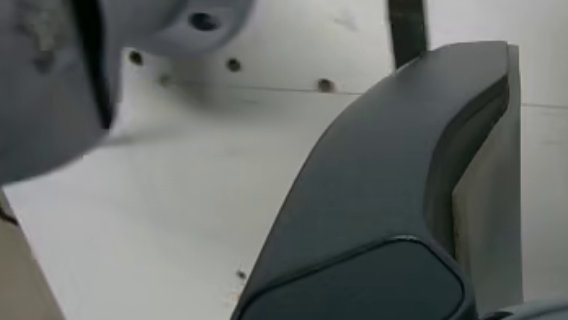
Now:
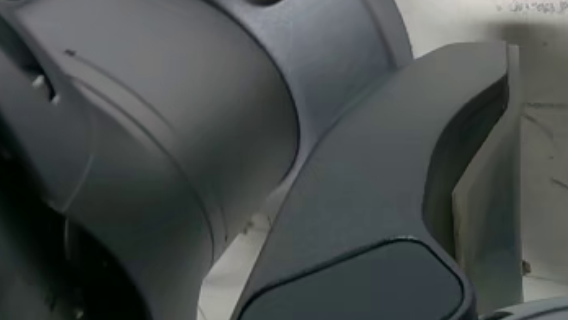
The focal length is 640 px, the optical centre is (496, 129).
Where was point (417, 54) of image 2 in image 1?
out of view
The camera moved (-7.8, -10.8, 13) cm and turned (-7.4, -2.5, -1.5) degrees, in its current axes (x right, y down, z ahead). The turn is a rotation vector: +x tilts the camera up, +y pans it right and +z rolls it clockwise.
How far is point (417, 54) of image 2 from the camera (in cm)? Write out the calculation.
In image 1: out of view, so can't triangulate
Depth ≈ 15.5 cm
